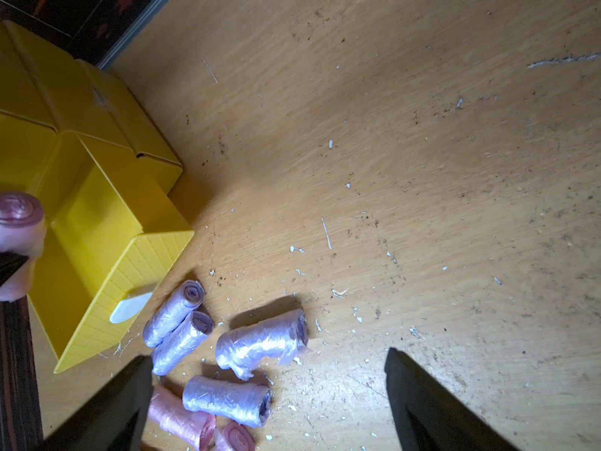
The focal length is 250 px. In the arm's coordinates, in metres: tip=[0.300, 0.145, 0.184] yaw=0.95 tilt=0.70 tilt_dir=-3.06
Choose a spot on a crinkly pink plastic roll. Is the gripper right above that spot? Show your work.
Crinkly pink plastic roll: at (237, 436)
Going straight down, the gripper lands at: (349, 287)
Gap right in the image: about -0.124 m
Gap up in the image: about -0.170 m
Image right, in the arm's axes = (cos(yaw), sin(yaw)) = (cos(0.95), sin(0.95)) = (0.582, 0.813)
Image up, in the arm's axes = (-sin(yaw), cos(yaw)) = (-0.813, 0.582)
Move = gap right * image right + gap up * image up = -0.124 * (0.582, 0.813) + (-0.170) * (-0.813, 0.582) = (0.066, -0.200) m
Goal = tip + move = (0.300, 0.145) + (0.066, -0.200) = (0.366, -0.055) m
Distance to move = sqrt(0.066^2 + (-0.200)^2) = 0.211 m
Lined up (within 0.02 m)? 0.211 >= 0.02, so no
